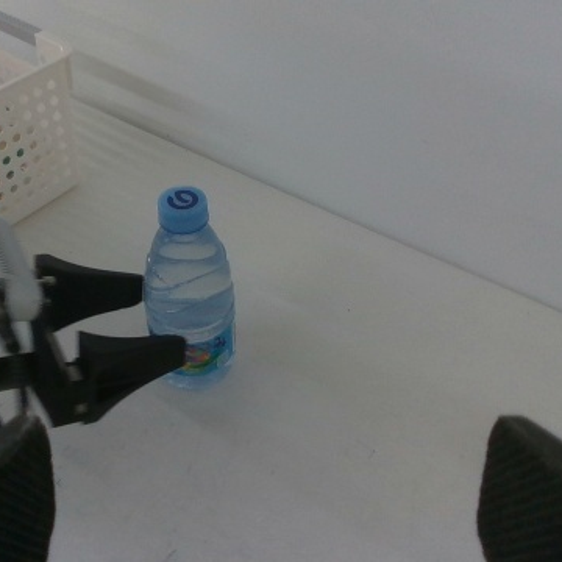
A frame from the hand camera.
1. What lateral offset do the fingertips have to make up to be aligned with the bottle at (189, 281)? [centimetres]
left by 3.2 cm
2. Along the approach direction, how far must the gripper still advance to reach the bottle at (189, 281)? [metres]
0.337 m
